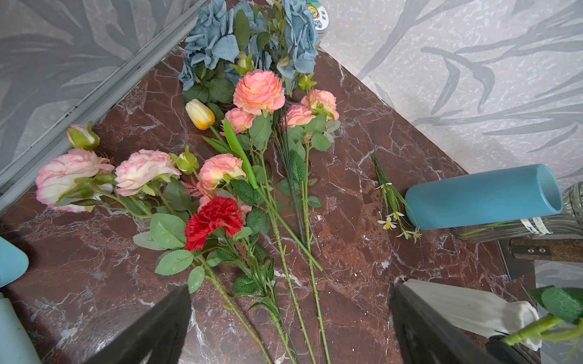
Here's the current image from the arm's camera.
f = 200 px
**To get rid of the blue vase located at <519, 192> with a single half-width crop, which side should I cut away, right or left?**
right

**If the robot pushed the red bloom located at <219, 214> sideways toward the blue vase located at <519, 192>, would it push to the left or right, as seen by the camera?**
right

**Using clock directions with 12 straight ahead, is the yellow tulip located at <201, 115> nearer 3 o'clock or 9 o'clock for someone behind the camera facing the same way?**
9 o'clock

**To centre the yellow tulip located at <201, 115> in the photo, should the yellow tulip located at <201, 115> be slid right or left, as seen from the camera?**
right

